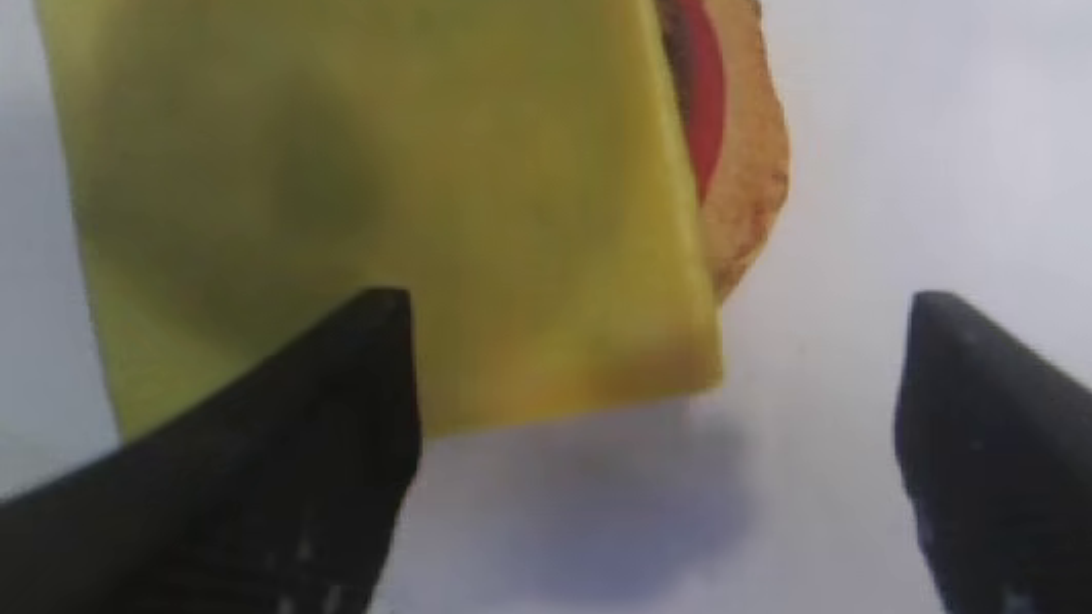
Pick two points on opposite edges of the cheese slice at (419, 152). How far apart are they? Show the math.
True size ≈ 9.1 cm
Endpoints: (77, 215), (675, 106)
Size in the image = √((675 - 77)² + (215 - 106)²) = 608 px
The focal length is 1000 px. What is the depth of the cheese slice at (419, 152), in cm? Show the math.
Distance = focal length · true size / size in the image = 1000 · 9.1 / 608 = 15.0 cm
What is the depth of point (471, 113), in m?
0.146
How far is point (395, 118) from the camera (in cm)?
14.7
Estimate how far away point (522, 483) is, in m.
0.187
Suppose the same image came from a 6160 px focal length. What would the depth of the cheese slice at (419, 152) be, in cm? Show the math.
Distance = focal length · true size / size in the image = 6160 · 9.1 / 608 = 92.2 cm
